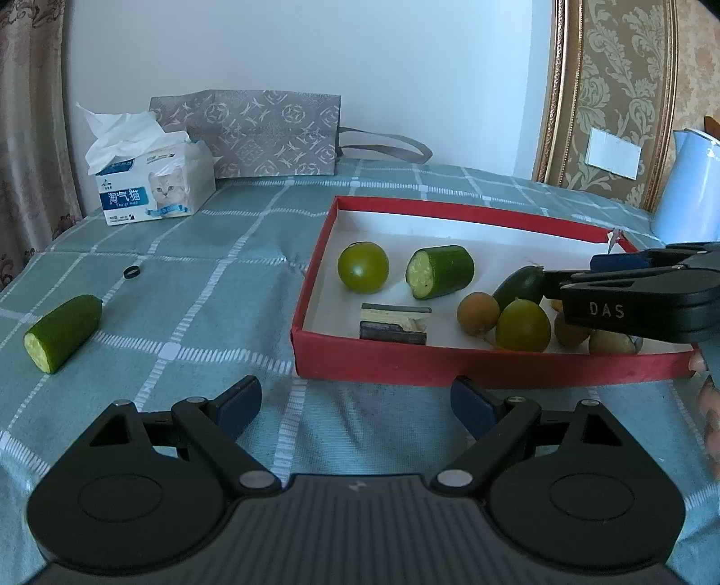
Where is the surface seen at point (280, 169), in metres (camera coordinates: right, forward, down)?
(-0.106, 0.429, -0.178)

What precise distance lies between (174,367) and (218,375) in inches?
1.20

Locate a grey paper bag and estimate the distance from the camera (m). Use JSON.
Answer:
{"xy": [266, 134], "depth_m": 0.416}

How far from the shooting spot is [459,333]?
207 millimetres

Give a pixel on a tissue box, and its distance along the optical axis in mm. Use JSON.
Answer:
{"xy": [152, 179], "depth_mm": 307}

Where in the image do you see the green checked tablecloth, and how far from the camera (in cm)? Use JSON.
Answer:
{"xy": [202, 288], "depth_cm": 23.6}

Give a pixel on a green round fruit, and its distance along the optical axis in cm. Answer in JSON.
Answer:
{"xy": [362, 267], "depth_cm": 22.1}

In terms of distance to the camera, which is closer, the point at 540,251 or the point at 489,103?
the point at 540,251

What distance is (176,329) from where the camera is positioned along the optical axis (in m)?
0.200

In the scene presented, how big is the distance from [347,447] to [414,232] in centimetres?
22.2

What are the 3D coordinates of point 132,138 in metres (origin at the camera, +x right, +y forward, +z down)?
(-0.259, 0.292, -0.186)

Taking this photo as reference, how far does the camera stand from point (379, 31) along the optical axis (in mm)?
549

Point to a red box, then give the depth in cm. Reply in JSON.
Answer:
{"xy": [450, 363], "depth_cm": 15.8}

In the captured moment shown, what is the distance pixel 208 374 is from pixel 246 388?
0.217ft

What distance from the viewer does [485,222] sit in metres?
0.307

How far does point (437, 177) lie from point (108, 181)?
0.467 meters

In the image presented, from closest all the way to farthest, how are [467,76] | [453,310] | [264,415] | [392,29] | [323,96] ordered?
[264,415] < [453,310] < [323,96] < [392,29] < [467,76]

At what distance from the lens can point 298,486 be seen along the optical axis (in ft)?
0.190

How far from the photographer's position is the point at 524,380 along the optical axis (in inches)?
6.49

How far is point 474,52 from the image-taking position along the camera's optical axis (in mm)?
559

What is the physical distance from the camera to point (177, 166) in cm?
30.7

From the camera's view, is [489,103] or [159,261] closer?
[159,261]

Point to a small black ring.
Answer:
(132, 271)
